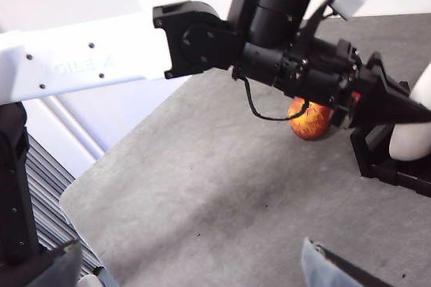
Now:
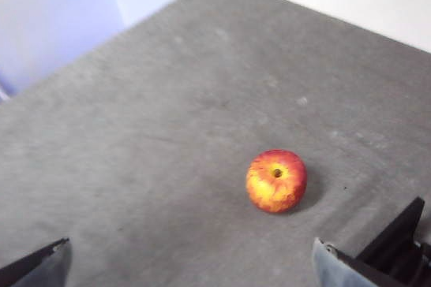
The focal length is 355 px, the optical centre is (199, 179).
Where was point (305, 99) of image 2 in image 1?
hidden
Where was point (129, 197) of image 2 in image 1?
[212, 162]
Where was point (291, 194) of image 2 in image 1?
[319, 114]
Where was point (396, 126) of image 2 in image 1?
[396, 64]
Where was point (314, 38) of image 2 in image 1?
[327, 35]
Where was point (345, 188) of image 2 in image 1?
hidden
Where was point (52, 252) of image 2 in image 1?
on the gripper
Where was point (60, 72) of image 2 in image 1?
[153, 114]
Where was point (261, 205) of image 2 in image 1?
[302, 131]
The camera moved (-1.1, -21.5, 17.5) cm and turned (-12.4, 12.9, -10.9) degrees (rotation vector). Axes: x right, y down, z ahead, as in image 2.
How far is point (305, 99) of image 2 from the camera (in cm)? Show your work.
Match in image 1: hidden, so can't triangulate
Estimated depth: about 52.9 cm
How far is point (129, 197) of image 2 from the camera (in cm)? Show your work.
Match in image 1: (212, 162)
Lens distortion: small
Without the rotation = (212, 162) rotated by (12.4, -12.9, 10.9) degrees = (141, 77)
Shift in y = 77 - 197 = -120 px
Pixels from centre = 77 - 179 = -102 px
Depth = (focal length * move down - pixels from centre * move ahead) / shift = (355 * (-21.5) - (-102) * 17.5) / (-120) = (-7632.5 - (-1785)) / (-120) = -5847.5 / (-120) = 48.7 cm
